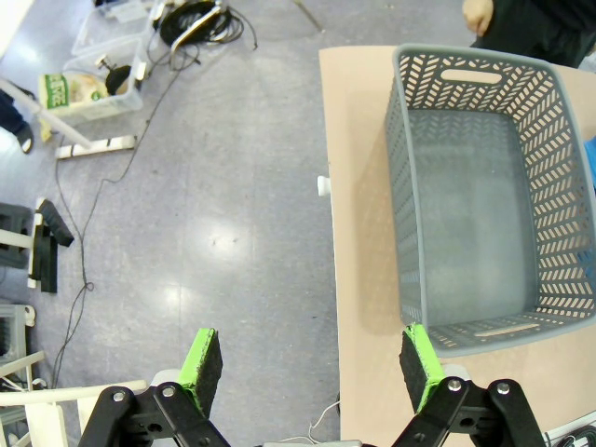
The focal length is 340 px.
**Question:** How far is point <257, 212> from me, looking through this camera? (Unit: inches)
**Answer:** About 51.3in.

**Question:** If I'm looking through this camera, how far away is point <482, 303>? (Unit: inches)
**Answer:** It's about 14.6in away.

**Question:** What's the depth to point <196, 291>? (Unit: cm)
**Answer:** Close to 126.8cm.

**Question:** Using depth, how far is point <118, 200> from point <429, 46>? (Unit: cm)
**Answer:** Looks like 142.8cm.

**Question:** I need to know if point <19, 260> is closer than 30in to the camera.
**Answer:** No.

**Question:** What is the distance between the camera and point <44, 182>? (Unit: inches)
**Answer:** It's about 56.7in away.

